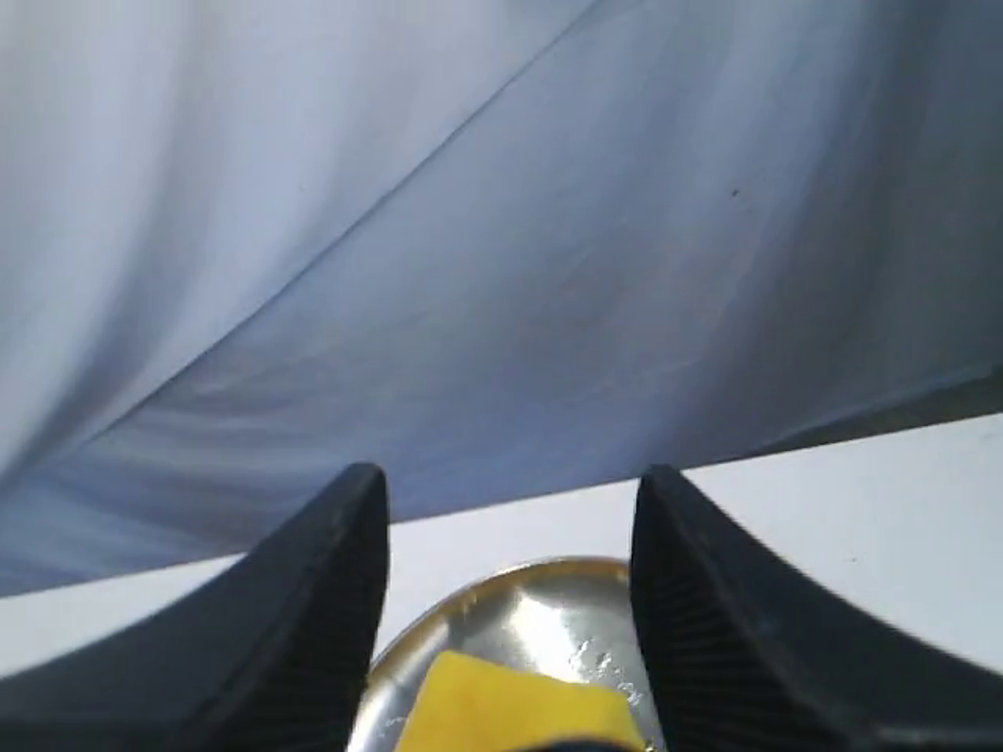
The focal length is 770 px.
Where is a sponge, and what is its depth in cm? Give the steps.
Location: (517, 702)
Edges: (416, 701), (627, 701)
Span in pixels = 627 - 416 = 211 px
Physical span ≈ 10.3 cm
Distance = focal length · physical span / span in pixels = 770 · 10.3 / 211 = 37.6 cm
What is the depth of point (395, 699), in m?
0.453
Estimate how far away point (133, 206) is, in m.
0.962
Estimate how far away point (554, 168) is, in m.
0.951
